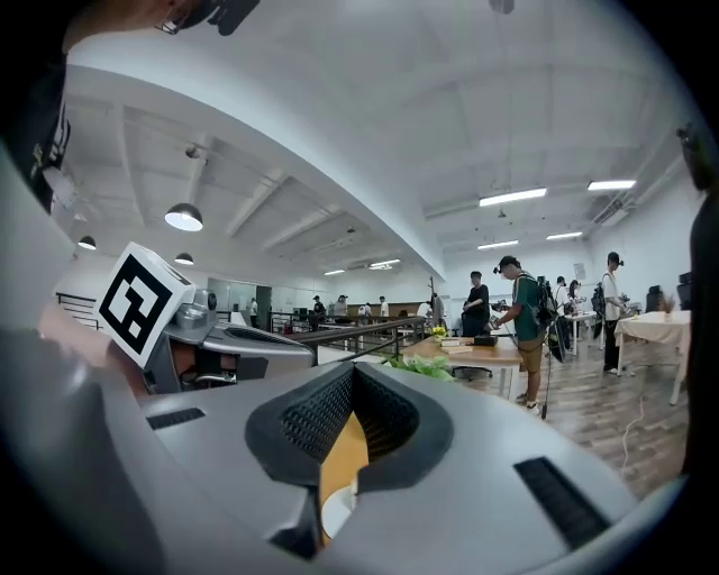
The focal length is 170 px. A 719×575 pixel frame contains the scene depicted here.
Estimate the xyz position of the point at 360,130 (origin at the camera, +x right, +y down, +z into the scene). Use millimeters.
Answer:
(12, -2063, 1852)

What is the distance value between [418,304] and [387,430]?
250.03 inches

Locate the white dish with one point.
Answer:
(334, 513)

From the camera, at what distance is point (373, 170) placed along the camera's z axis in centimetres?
196.9

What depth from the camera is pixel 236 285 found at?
18.312ft

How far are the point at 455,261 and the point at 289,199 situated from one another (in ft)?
18.135

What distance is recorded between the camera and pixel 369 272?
648.1 centimetres

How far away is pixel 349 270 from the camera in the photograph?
256.01 inches

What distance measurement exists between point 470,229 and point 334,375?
18.906 ft

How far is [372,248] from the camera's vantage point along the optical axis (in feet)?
19.620

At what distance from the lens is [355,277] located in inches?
254.01

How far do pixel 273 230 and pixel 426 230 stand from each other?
4.541 metres

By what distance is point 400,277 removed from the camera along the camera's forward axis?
6.326m

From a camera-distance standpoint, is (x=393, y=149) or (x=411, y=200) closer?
(x=393, y=149)

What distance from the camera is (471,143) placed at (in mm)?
1940

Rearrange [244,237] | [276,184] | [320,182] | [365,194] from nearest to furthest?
[320,182]
[365,194]
[276,184]
[244,237]

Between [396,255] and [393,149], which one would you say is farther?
[396,255]

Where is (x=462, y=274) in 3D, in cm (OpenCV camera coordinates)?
(354.4, -28.2, 532.3)
